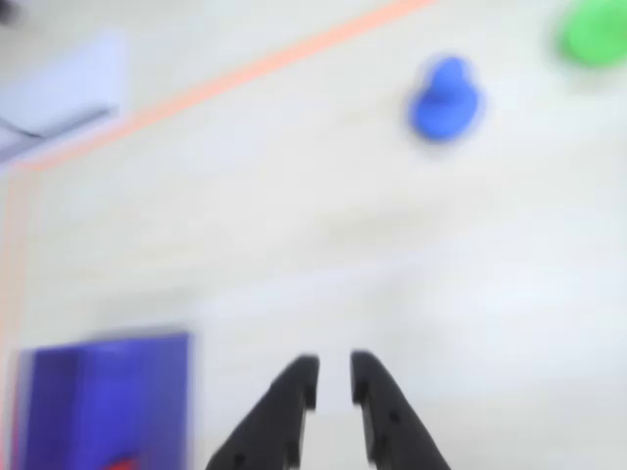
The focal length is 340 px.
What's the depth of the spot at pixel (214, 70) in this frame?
34.8 cm from the camera.
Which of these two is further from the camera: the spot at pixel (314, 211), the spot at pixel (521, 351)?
It's the spot at pixel (314, 211).
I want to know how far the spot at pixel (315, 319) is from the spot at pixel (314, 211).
9.1 cm or so.
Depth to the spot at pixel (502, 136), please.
Close to 24.8 cm.
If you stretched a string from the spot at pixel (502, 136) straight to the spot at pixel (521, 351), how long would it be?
Looks like 15.1 cm.
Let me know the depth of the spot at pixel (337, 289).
Looks like 25.5 cm.
